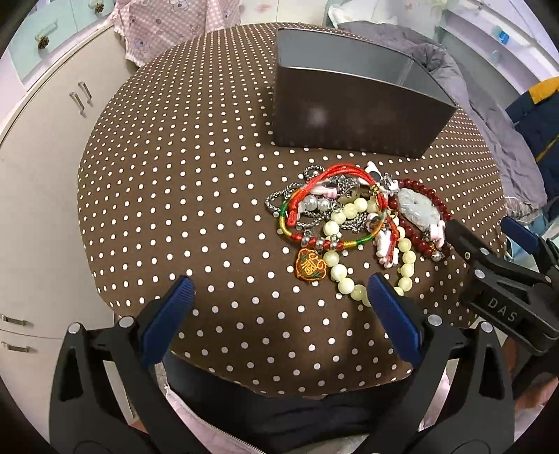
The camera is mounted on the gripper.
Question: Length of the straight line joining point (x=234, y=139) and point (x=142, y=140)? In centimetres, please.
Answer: 8.7 centimetres

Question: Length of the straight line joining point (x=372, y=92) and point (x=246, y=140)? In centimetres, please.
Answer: 9.9 centimetres

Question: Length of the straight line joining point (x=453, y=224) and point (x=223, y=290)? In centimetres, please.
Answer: 16.3 centimetres

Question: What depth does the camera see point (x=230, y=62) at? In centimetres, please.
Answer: 21.8 centimetres

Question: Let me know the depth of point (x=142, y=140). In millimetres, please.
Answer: 154 millimetres

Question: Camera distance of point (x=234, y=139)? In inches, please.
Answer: 6.2 inches

